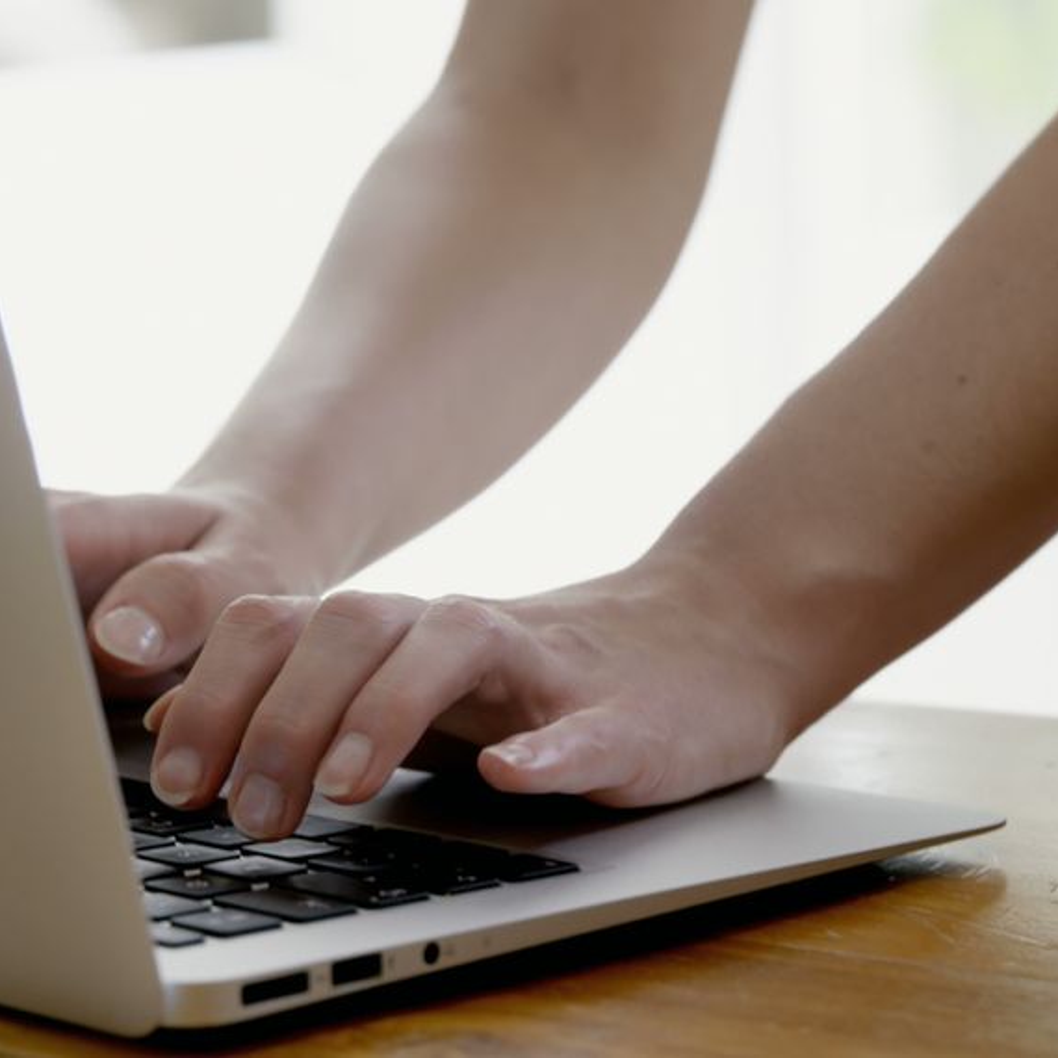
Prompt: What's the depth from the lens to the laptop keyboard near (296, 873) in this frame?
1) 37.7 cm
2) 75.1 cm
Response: 2

